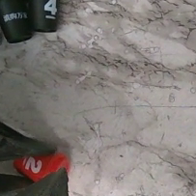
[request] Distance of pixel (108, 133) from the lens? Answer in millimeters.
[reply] 364 millimeters
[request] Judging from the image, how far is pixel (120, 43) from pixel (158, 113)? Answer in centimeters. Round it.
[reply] 8 centimeters
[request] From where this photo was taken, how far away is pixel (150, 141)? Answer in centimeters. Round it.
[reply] 36 centimeters
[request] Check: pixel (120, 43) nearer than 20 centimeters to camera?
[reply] no
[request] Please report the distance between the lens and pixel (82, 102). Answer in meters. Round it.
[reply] 0.37 meters
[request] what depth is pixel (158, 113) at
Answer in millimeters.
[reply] 360 millimeters
